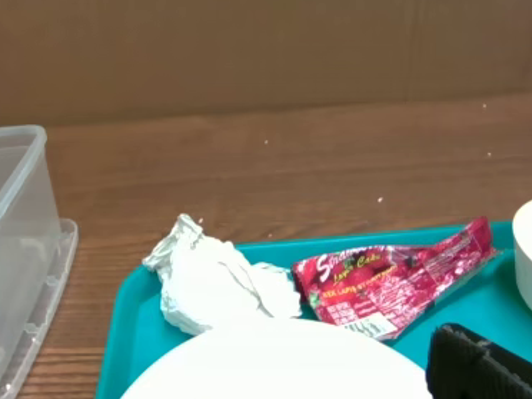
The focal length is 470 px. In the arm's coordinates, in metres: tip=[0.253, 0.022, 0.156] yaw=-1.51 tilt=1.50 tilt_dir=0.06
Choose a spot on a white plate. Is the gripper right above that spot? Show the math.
White plate: at (298, 368)
Going straight down, the gripper lands: below the picture
Error right in the picture ~ 0.038 m
Error up in the picture ~ 0.104 m
Picture right, in the arm's axes = (cos(yaw), sin(yaw)) = (cos(-1.51), sin(-1.51)) = (0.061, -0.998)
Picture up, in the arm's axes = (-sin(yaw), cos(yaw)) = (0.998, 0.061)
Move = error right * picture right + error up * picture up = 0.038 * (0.061, -0.998) + 0.104 * (0.998, 0.061) = (0.106, -0.032) m
Target = tip + move = (0.253, 0.022) + (0.106, -0.032) = (0.359, -0.010) m
Distance to move = sqrt(0.106**2 + (-0.032)**2) = 0.111 m
Lined up (within 0.02 m)? 0.111 >= 0.02, so no
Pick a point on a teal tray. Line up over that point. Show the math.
Teal tray: at (485, 305)
Going straight down, the gripper lands: below the picture
Error right in the picture ~ 0.168 m
Error up in the picture ~ 0.152 m
Picture right, in the arm's axes = (cos(yaw), sin(yaw)) = (cos(-1.51), sin(-1.51)) = (0.061, -0.998)
Picture up, in the arm's axes = (-sin(yaw), cos(yaw)) = (0.998, 0.061)
Move = error right * picture right + error up * picture up = 0.168 * (0.061, -0.998) + 0.152 * (0.998, 0.061) = (0.162, -0.158) m
Target = tip + move = (0.253, 0.022) + (0.162, -0.158) = (0.415, -0.136) m
Distance to move = sqrt(0.162**2 + (-0.158)**2) = 0.226 m
Already lined up (within 0.02 m)? 0.226 >= 0.02, so no
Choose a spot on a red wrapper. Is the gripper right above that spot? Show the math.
Red wrapper: at (371, 288)
Going straight down, the gripper lands: below the picture
Error right in the picture ~ 0.095 m
Error up in the picture ~ 0.161 m
Picture right, in the arm's axes = (cos(yaw), sin(yaw)) = (cos(-1.51), sin(-1.51)) = (0.061, -0.998)
Picture up, in the arm's axes = (-sin(yaw), cos(yaw)) = (0.998, 0.061)
Move = error right * picture right + error up * picture up = 0.095 * (0.061, -0.998) + 0.161 * (0.998, 0.061) = (0.166, -0.085) m
Target = tip + move = (0.253, 0.022) + (0.166, -0.085) = (0.419, -0.063) m
Distance to move = sqrt(0.166**2 + (-0.085)**2) = 0.186 m
Lined up (within 0.02 m)? 0.186 >= 0.02, so no
